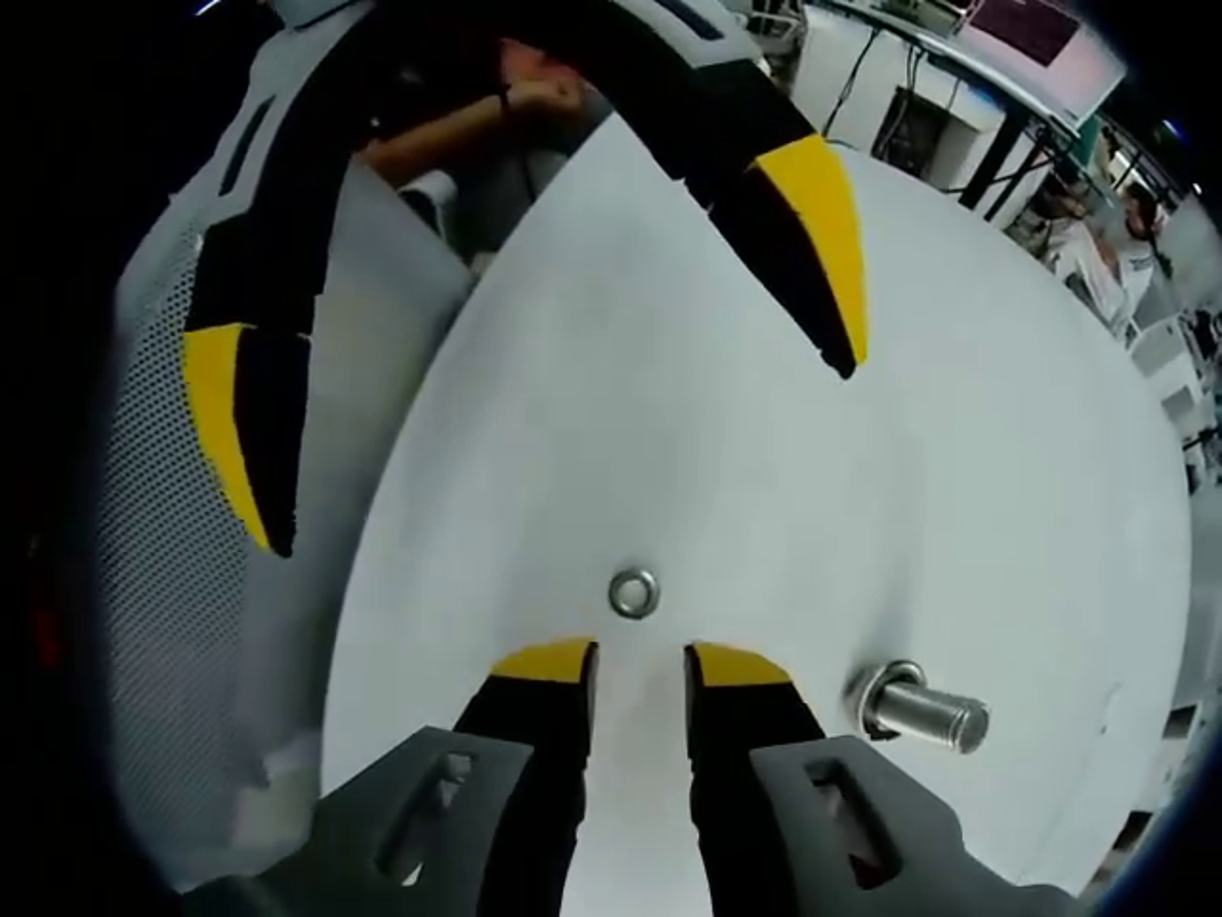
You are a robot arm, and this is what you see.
The steel washer at (632, 593) from the upright steel bolt at (927, 711), distance (centimetres)? Answer in JSON.
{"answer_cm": 12.1}

Is it the steel washer or the upright steel bolt that's closer to the camera? Answer in JSON.
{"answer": "upright steel bolt"}

Can I get the width of the steel washer (centimetres)? Answer in JSON.
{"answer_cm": 2.0}

